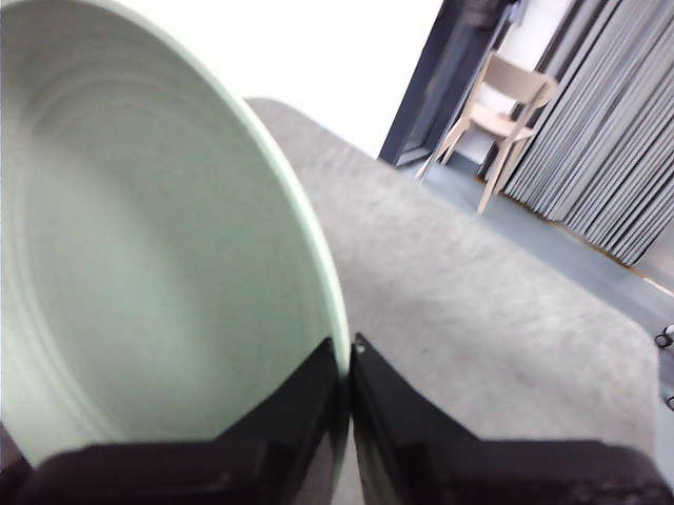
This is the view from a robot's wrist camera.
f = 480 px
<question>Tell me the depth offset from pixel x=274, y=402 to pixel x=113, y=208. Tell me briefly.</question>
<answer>Depth difference is 2.8 inches.</answer>
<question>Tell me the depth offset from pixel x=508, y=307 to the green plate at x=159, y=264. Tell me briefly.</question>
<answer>Depth difference is -18.2 inches.</answer>
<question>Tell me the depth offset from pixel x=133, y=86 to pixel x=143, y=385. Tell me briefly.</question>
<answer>Depth difference is 1.6 inches.</answer>
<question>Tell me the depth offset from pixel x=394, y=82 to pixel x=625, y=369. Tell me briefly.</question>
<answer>Depth difference is -29.0 inches.</answer>
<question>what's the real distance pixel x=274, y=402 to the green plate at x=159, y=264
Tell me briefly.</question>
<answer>~3.5 inches</answer>
